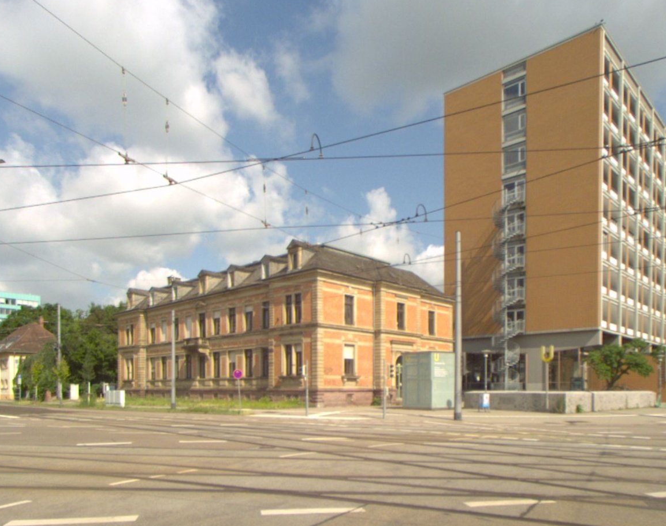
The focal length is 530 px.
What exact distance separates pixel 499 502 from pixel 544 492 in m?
1.29

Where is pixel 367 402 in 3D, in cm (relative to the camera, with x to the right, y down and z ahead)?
(297, 1186, 4387)

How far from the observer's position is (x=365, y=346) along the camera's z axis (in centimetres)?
4488

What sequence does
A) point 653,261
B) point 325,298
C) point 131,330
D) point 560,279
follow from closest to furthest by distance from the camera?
point 325,298 → point 560,279 → point 131,330 → point 653,261

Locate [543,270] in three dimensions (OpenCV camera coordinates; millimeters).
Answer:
(22689, 1051, 58444)

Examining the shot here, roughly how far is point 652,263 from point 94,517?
256 ft

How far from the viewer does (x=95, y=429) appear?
19.7 m

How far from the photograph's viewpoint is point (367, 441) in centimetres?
1661

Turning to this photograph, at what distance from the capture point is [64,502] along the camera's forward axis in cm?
728

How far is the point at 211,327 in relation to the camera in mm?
53145

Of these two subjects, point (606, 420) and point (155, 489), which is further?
point (606, 420)

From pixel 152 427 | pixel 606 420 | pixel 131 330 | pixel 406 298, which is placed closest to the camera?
pixel 152 427

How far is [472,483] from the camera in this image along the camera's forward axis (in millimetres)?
9171

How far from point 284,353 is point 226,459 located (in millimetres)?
32288

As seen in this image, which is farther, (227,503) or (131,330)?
(131,330)

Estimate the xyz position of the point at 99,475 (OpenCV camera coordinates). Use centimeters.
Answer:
(-456, 404, 952)

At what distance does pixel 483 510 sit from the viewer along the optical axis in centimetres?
717

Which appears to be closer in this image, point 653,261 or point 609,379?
point 609,379

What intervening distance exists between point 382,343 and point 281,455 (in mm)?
33704

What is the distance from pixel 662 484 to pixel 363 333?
118ft

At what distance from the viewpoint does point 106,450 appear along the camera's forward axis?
1347 centimetres

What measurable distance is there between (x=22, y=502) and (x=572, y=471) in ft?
34.3

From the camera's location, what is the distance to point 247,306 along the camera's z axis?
1959 inches
